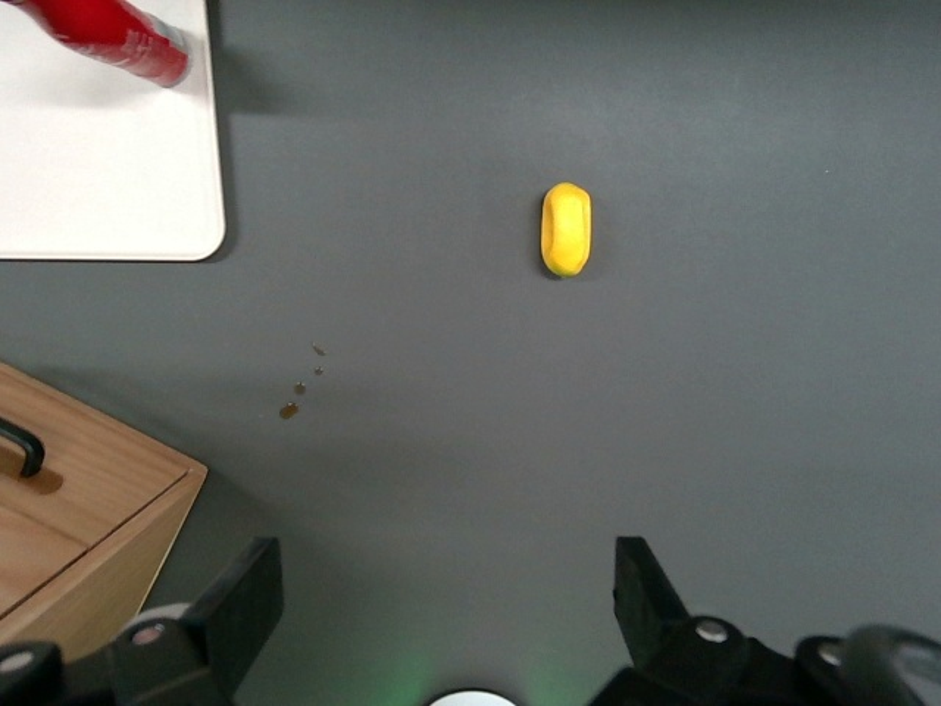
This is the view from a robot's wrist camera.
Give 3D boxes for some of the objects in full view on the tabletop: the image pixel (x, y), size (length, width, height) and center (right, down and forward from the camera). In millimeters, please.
yellow oval object: [566, 214], [78, 42, 47], [85, -112, 517] mm

